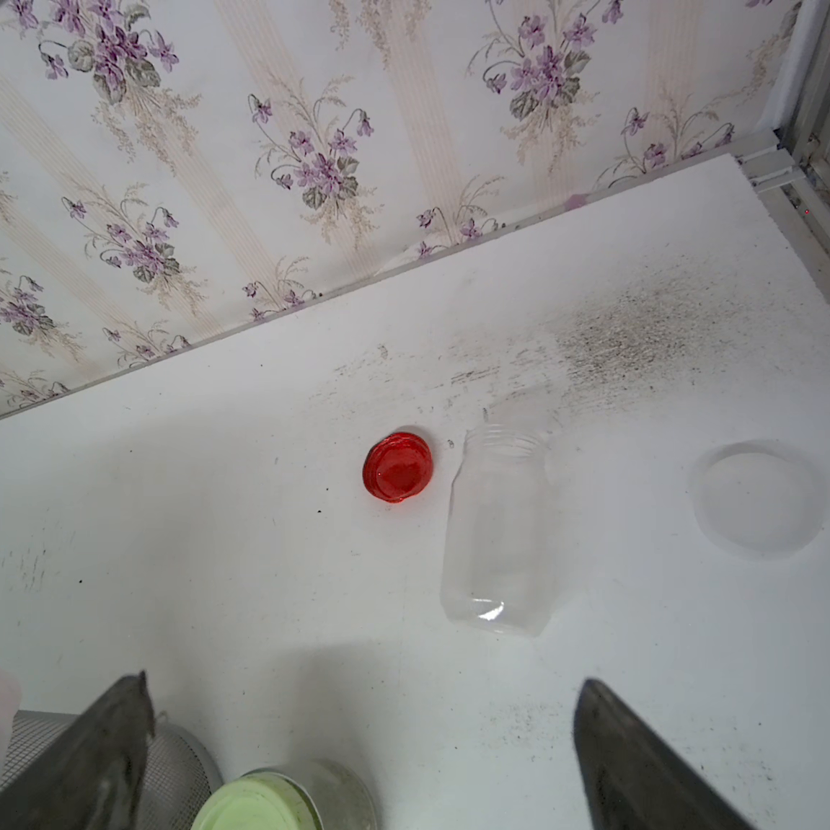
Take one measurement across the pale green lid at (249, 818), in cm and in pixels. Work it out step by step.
Physical size: about 7.0 cm
Opposite edges: (195, 818), (316, 818)
Size in pixels = 316 - 195 = 121 px
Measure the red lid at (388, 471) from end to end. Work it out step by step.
Physical size: about 6.5 cm
Opposite edges: (364, 484), (430, 451)
Size in pixels = sqrt((430 - 364)^2 + (484 - 451)^2) = 74 px
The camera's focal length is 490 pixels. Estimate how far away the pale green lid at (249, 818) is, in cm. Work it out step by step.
Distance from the camera = focal length * physical size / size in pixels = 490 * 7.0 / 121 = 28.3 cm
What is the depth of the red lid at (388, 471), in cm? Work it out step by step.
Distance from the camera = focal length * physical size / size in pixels = 490 * 6.5 / 74 = 43.0 cm
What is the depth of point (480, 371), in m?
0.46
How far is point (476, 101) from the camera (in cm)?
44.9
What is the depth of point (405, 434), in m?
0.44
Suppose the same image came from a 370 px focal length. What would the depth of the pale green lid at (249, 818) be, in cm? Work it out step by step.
Distance from the camera = focal length * physical size / size in pixels = 370 * 7.0 / 121 = 21.4 cm
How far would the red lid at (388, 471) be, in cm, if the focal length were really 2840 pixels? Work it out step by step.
Distance from the camera = focal length * physical size / size in pixels = 2840 * 6.5 / 74 = 249.5 cm
